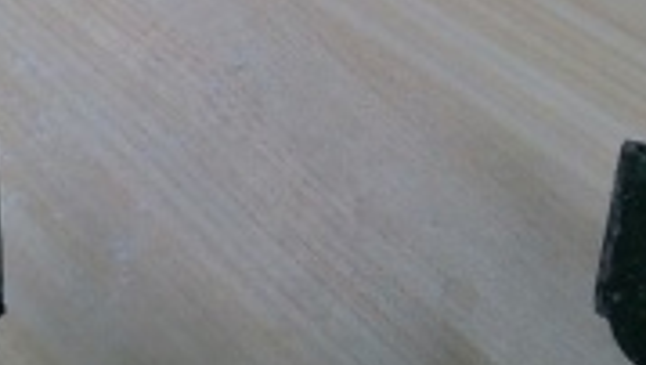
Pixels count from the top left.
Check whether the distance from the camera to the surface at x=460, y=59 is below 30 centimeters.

Yes.

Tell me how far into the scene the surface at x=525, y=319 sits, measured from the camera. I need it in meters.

0.137 meters.

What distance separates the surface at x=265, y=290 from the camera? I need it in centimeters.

13.3 centimeters.

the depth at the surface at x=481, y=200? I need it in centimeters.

14.5 centimeters.

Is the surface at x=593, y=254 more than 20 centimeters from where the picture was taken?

No.

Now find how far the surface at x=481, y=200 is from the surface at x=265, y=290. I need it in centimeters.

4.3 centimeters.

